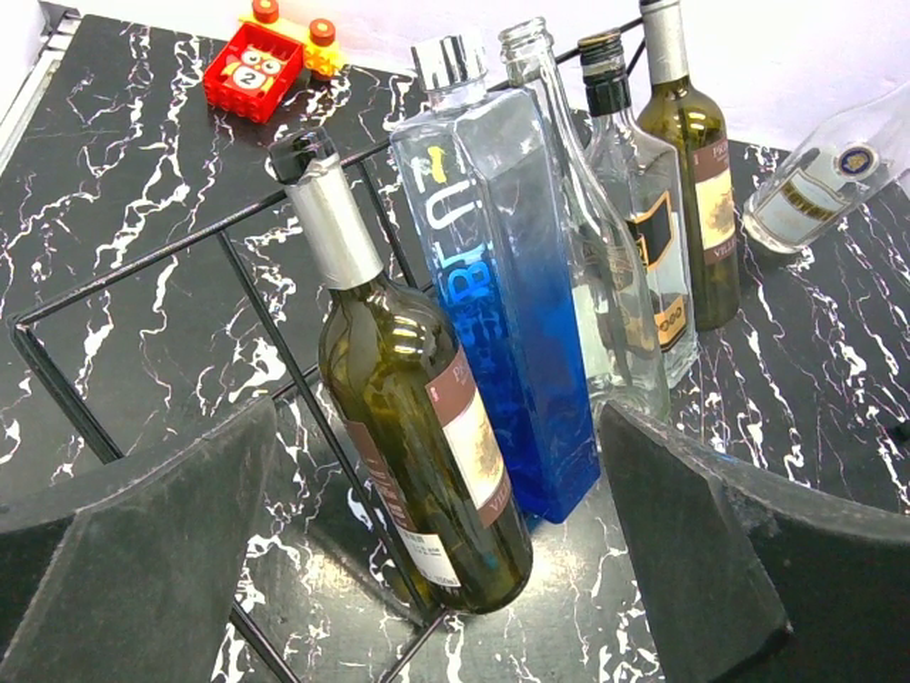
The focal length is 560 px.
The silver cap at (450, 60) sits 25.7 centimeters from the camera.
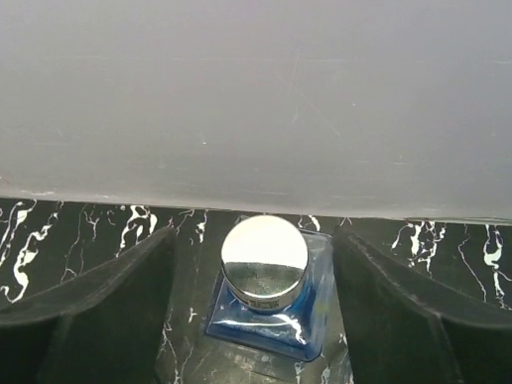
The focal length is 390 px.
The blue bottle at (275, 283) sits 14.1 centimeters from the camera.
